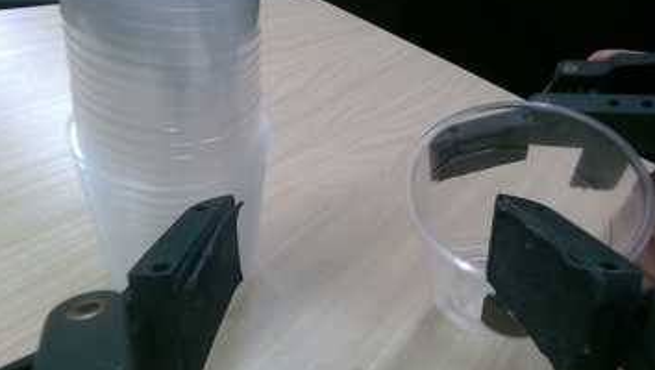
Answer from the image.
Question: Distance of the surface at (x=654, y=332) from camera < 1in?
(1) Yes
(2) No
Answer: (2) No

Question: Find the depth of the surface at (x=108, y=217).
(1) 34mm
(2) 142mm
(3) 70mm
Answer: (2) 142mm

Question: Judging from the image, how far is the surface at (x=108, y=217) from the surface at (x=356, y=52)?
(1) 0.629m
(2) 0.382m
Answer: (2) 0.382m

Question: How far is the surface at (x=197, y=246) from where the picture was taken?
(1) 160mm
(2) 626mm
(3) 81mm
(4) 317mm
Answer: (3) 81mm

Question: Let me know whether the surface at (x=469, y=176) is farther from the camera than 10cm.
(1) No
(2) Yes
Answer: (2) Yes

